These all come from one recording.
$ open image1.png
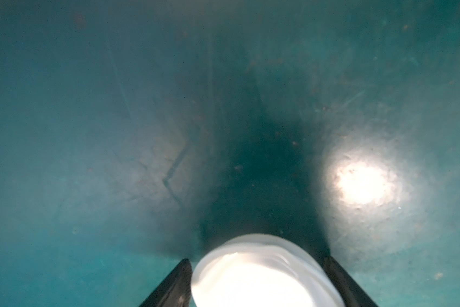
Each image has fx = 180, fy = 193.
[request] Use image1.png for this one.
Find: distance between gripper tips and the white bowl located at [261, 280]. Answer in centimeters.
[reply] 2.3
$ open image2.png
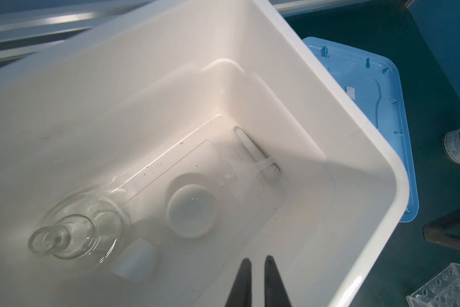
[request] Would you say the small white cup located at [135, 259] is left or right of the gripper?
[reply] left
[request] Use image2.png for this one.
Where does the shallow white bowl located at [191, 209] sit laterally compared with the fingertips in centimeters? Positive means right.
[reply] -8.8
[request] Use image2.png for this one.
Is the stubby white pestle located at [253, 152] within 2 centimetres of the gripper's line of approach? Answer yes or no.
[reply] no
